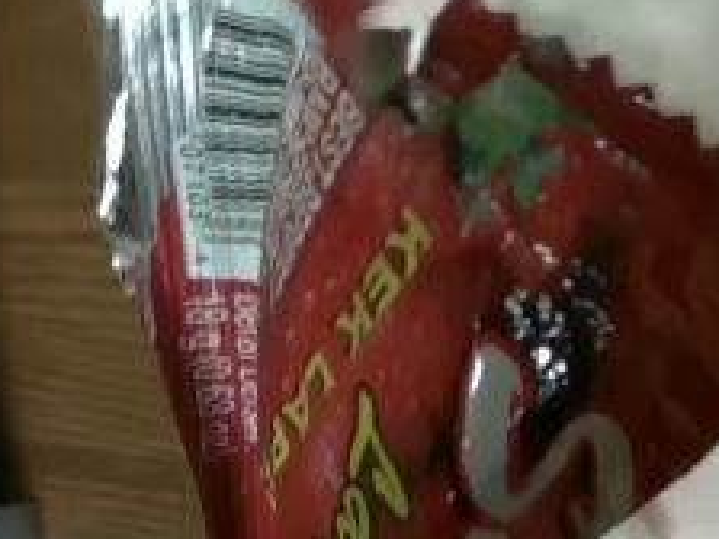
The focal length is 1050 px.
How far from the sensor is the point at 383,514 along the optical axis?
2.84 inches

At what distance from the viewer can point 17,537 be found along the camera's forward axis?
0.297 metres

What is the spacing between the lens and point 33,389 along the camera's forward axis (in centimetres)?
29.2

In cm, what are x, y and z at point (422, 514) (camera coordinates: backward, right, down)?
(-7.1, 0.4, 1.6)

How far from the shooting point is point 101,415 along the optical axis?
0.928ft

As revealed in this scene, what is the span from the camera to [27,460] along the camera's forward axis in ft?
0.974

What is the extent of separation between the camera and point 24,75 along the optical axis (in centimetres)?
27.9

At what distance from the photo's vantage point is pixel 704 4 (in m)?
0.186

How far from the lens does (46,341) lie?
0.288 metres

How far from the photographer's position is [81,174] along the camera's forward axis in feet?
0.901
